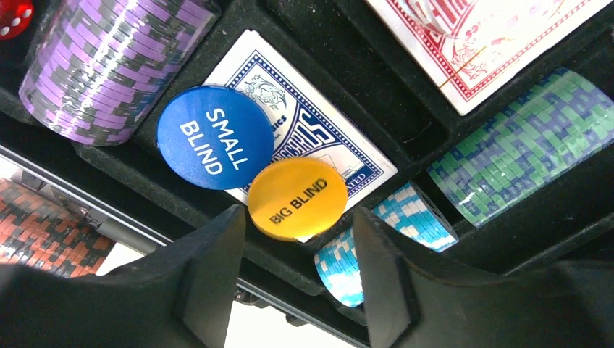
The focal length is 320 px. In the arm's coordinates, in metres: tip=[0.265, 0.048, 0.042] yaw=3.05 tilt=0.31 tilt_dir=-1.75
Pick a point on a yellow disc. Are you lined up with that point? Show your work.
Yellow disc: at (297, 199)
Spot straight below the gripper: (298, 205)
Gap right in the picture ≈ 0.000 m
Gap up in the picture ≈ 0.004 m
Picture right, in the arm's axes = (cos(yaw), sin(yaw)) = (cos(3.05), sin(3.05)) = (-0.996, 0.091)
Picture up, in the arm's axes = (-sin(yaw), cos(yaw)) = (-0.091, -0.996)
Move = gap right × picture right + gap up × picture up = 0.000 × (-0.996, 0.091) + 0.004 × (-0.091, -0.996) = (0.000, -0.004) m
New position = tip + move = (0.265, 0.048) + (0.000, -0.004) = (0.265, 0.044) m
Length of the move = √(0.000² + (-0.004)²) = 0.004 m
Lined up (within 0.02 m)? 0.004 < 0.02, so yes
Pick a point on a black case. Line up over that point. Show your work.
Black case: at (331, 36)
Spot straight below the gripper: (298, 205)
Gap right in the picture ≈ 0.015 m
Gap up in the picture ≈ 0.074 m
Picture right, in the arm's axes = (cos(yaw), sin(yaw)) = (cos(3.05), sin(3.05)) = (-0.996, 0.091)
Picture up, in the arm's axes = (-sin(yaw), cos(yaw)) = (-0.091, -0.996)
Move = gap right × picture right + gap up × picture up = 0.015 × (-0.996, 0.091) + 0.074 × (-0.091, -0.996) = (-0.022, -0.072) m
New position = tip + move = (0.265, 0.048) + (-0.022, -0.072) = (0.243, -0.024) m
Length of the move = √((-0.022)² + (-0.072)²) = 0.075 m
Already lined up (within 0.02 m)? 0.075 ≥ 0.02, so no
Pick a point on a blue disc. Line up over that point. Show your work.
Blue disc: at (213, 126)
Spot straight below the gripper: (298, 205)
Gap right in the picture ≈ -0.034 m
Gap up in the picture ≈ 0.042 m
Picture right, in the arm's axes = (cos(yaw), sin(yaw)) = (cos(3.05), sin(3.05)) = (-0.996, 0.091)
Picture up, in the arm's axes = (-sin(yaw), cos(yaw)) = (-0.091, -0.996)
Move = gap right × picture right + gap up × picture up = -0.034 × (-0.996, 0.091) + 0.042 × (-0.091, -0.996) = (0.030, -0.045) m
New position = tip + move = (0.265, 0.048) + (0.030, -0.045) = (0.295, 0.003) m
Length of the move = √(0.030² + (-0.045)²) = 0.054 m
Already lined up (within 0.02 m)? 0.054 ≥ 0.02, so no
